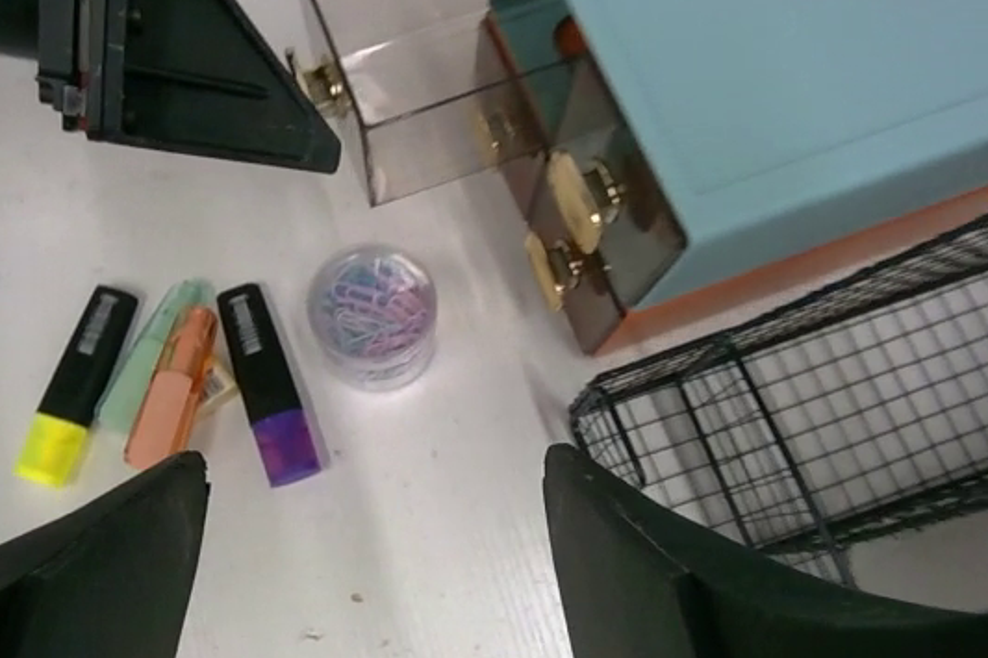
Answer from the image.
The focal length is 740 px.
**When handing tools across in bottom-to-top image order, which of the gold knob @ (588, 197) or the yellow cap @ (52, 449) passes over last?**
the gold knob

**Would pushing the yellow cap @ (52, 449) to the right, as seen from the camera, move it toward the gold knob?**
yes

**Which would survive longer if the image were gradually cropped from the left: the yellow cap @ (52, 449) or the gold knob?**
the gold knob

